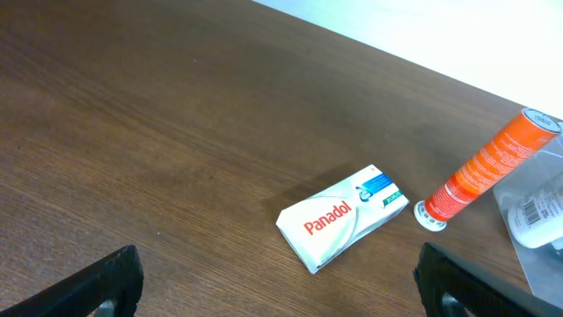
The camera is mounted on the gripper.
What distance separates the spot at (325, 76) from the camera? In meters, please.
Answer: The depth is 0.445 meters.
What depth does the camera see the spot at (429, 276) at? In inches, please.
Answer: 3.5 inches from the camera.
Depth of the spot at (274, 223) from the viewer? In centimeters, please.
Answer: Estimated at 25.3 centimeters.
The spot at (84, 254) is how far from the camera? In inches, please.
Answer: Looks like 7.9 inches.
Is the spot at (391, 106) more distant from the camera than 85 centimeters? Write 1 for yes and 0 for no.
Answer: 0
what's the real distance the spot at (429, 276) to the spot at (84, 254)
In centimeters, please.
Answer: Approximately 21.9 centimeters.
